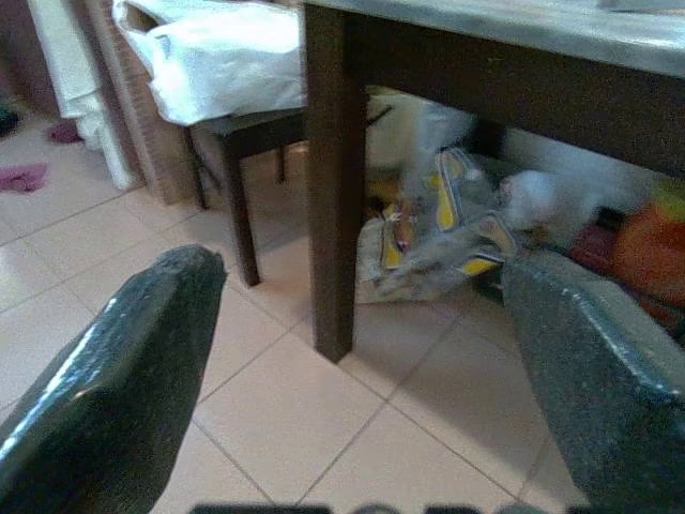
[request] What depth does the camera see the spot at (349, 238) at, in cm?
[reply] Its depth is about 73 cm.
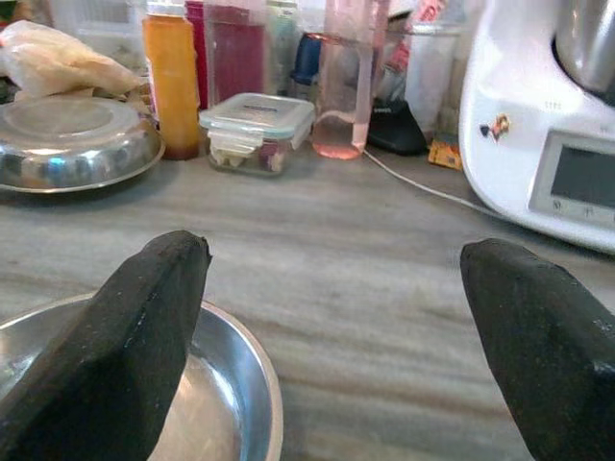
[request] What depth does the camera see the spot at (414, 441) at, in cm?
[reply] Its depth is about 18 cm.
